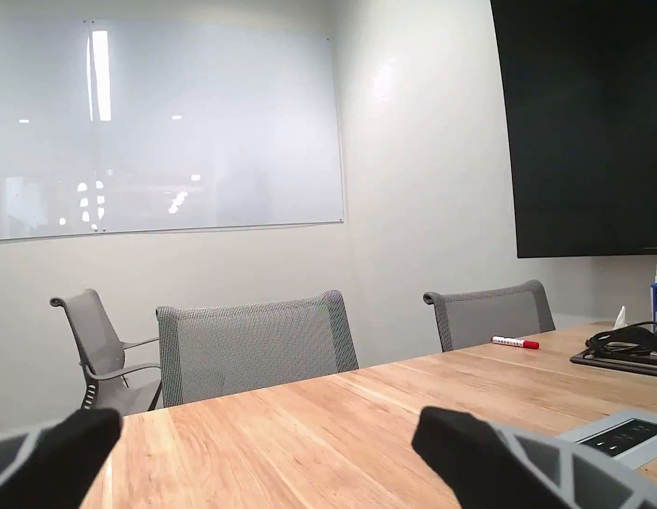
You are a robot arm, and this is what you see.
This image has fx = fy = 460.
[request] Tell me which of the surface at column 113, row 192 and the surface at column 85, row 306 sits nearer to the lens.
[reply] The surface at column 85, row 306
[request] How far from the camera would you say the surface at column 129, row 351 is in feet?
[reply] Approx. 7.7 feet
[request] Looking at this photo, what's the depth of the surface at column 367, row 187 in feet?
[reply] Approx. 9.0 feet
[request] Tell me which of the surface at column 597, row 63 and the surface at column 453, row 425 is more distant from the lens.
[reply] The surface at column 597, row 63
